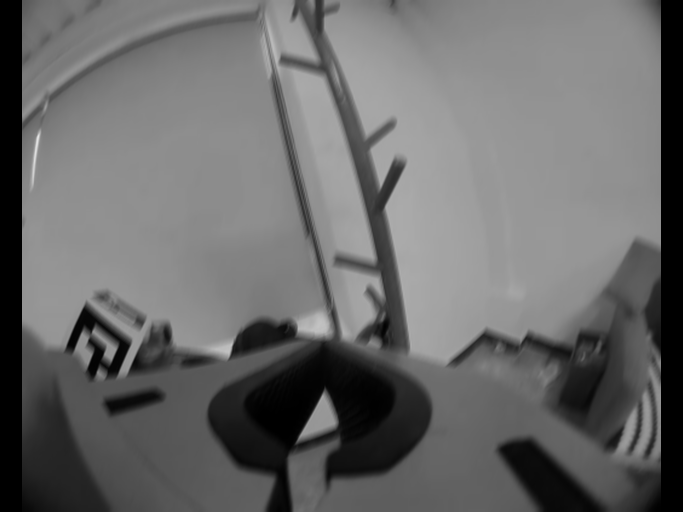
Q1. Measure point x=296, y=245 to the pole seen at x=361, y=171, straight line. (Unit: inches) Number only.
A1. 22.6

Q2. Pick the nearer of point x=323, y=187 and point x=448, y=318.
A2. point x=323, y=187

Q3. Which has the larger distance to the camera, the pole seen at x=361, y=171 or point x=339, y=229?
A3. point x=339, y=229

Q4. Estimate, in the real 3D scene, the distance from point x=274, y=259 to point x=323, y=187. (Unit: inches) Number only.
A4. 15.5

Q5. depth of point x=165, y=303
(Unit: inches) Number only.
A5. 23.9

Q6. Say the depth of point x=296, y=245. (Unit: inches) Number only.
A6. 31.3

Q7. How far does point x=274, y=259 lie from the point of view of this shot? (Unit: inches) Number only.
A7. 30.3

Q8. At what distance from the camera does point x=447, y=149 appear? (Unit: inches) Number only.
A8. 30.3

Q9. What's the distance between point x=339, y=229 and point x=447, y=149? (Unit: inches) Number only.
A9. 28.4

